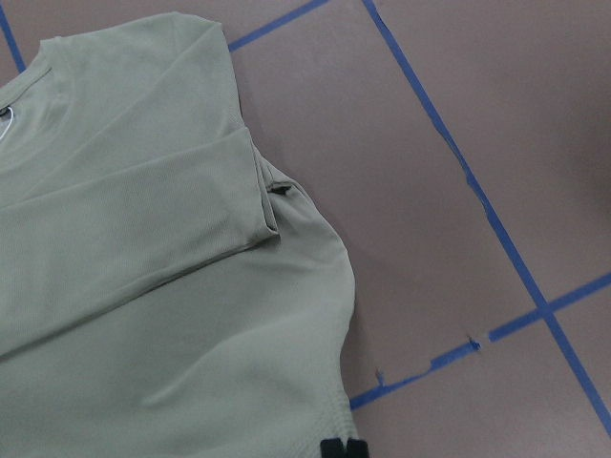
Determine whether the spot at x=303, y=111 is positioned at a distance of less than 10 inches from the camera. Yes or no? Answer: No.
Determine whether the spot at x=133, y=345 is positioned at a distance of less than 8 inches from the camera. Yes or no? Answer: No.
Determine whether the spot at x=253, y=82 is positioned at a distance of less than 30 inches from the camera. Yes or no? Answer: Yes.
Determine whether the spot at x=488, y=362 is positioned at a distance of less than 9 inches from the camera. Yes or no? Answer: No.
